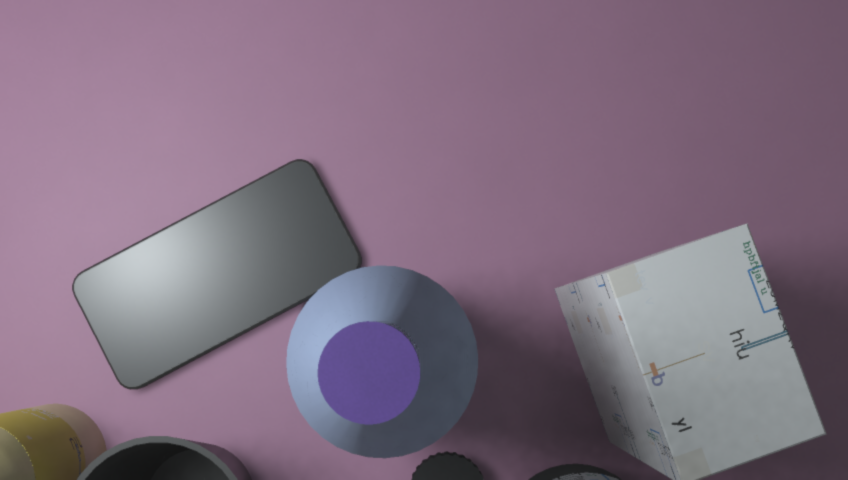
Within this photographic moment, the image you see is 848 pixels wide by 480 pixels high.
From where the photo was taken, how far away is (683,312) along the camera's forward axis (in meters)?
0.449

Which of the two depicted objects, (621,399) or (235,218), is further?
(235,218)

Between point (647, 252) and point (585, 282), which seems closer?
point (585, 282)

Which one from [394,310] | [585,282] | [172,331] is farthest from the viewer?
[172,331]

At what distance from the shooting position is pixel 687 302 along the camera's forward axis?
44.9cm

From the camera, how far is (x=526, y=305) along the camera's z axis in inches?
24.59

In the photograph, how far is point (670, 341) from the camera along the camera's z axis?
1.470 feet

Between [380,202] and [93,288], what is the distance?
16.7 centimetres

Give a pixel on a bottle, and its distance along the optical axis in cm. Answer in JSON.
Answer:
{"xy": [382, 361], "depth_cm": 32.2}

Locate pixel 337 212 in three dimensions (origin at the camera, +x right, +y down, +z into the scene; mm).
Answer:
(-49, -15, 621)

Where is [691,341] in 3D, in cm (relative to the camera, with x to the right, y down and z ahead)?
(10.9, 4.1, 44.8)

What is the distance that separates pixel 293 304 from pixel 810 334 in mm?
292

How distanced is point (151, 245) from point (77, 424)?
0.105 metres

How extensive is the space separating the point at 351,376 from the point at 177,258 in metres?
0.319

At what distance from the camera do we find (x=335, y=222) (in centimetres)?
62.0

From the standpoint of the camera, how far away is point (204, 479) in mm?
612

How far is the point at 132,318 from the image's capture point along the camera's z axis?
2.017 ft

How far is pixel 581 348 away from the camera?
0.599m
